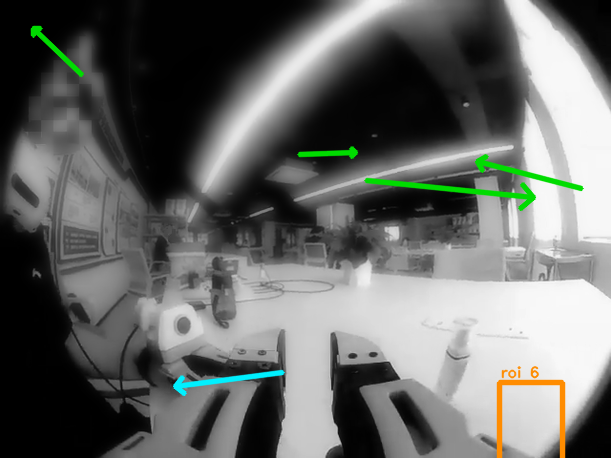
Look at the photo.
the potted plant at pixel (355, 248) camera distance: 0.90 m
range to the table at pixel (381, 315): 0.54 m
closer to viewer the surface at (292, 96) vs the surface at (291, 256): the surface at (292, 96)
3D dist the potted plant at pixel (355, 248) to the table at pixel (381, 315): 0.40 m
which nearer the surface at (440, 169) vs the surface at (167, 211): the surface at (440, 169)
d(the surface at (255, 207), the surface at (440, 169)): 4.88 m
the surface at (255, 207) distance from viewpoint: 5.56 m
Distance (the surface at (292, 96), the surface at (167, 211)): 4.78 m
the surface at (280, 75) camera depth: 1.64 m
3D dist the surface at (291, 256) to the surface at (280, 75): 4.54 m
